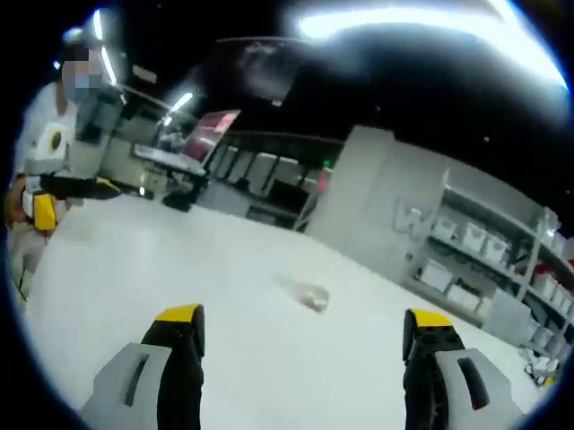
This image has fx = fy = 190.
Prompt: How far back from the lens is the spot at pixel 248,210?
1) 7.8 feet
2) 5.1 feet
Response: 1

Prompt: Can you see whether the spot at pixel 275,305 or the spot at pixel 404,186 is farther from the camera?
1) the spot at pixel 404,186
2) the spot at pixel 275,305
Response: 1

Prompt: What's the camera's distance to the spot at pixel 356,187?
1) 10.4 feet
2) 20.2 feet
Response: 1

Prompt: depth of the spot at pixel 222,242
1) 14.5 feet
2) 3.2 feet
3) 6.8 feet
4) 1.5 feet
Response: 4

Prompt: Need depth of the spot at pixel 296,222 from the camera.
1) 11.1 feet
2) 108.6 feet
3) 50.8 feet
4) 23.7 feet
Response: 1

